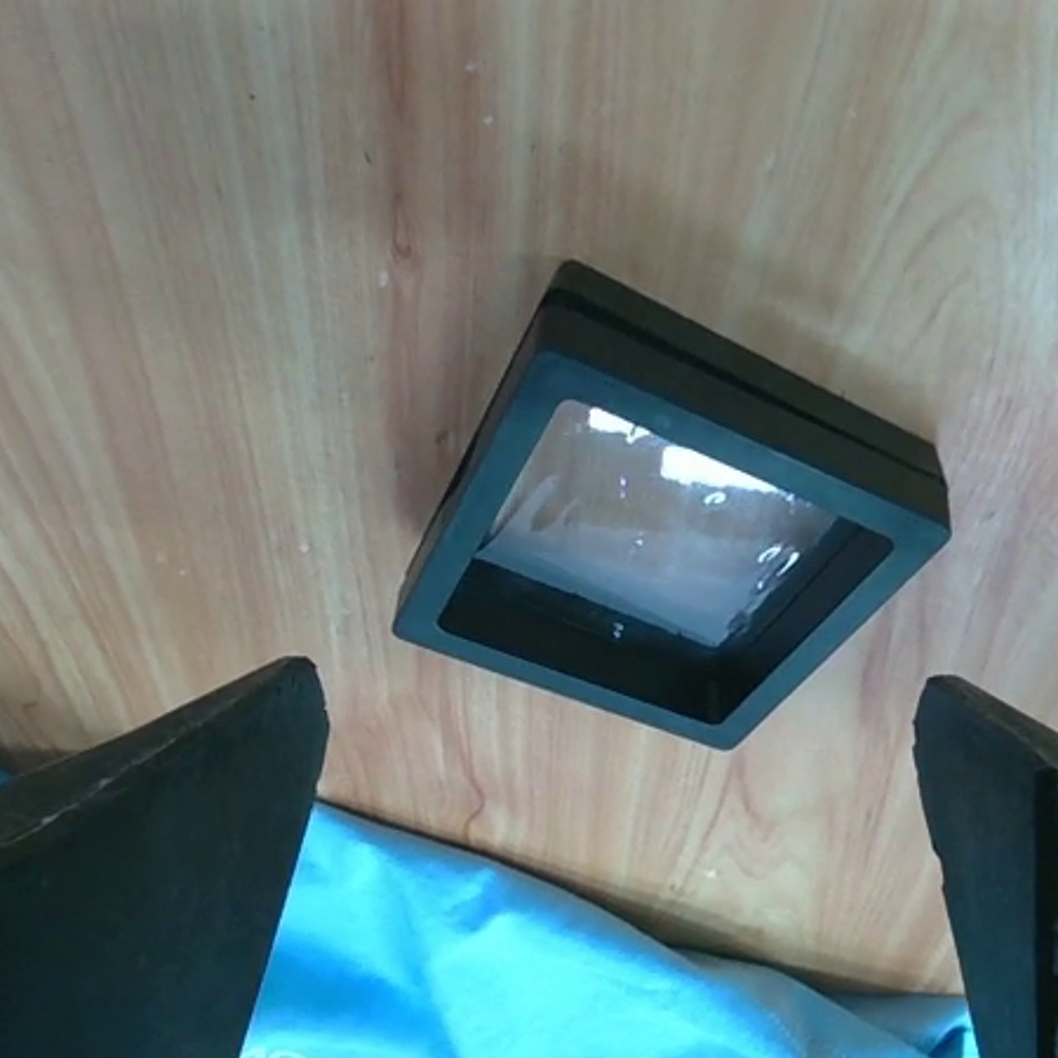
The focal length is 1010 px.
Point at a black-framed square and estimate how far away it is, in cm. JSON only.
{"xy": [690, 516], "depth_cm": 16.8}
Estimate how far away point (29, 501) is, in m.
0.194
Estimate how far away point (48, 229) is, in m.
0.153
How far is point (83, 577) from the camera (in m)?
0.208
